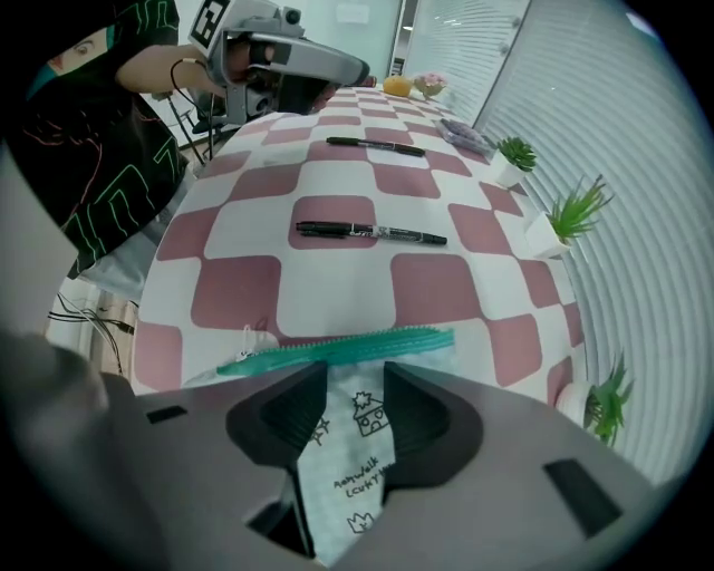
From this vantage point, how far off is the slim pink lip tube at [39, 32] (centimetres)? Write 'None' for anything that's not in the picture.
None
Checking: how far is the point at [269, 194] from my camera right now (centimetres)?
The camera is 16.5 centimeters from the point at [269, 194].
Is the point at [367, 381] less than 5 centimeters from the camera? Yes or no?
No.
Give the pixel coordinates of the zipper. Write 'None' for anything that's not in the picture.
[336, 348]
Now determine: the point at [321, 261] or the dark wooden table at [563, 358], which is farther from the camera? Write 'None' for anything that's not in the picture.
None
